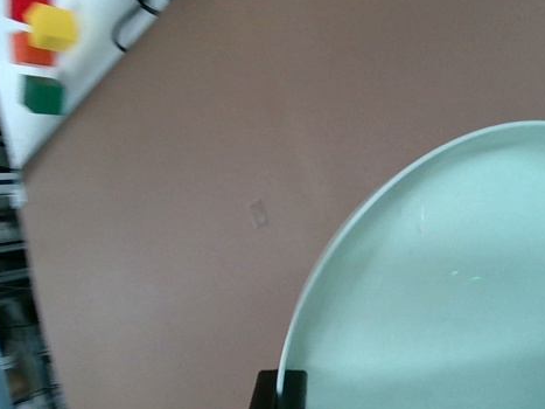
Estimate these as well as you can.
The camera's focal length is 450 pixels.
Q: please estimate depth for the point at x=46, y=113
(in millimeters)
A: 791 mm
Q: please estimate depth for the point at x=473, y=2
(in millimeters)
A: 322 mm
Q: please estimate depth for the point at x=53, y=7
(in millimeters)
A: 720 mm
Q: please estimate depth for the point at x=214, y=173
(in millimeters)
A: 538 mm
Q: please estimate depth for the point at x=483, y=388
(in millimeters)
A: 178 mm
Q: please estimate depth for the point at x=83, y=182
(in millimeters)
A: 768 mm
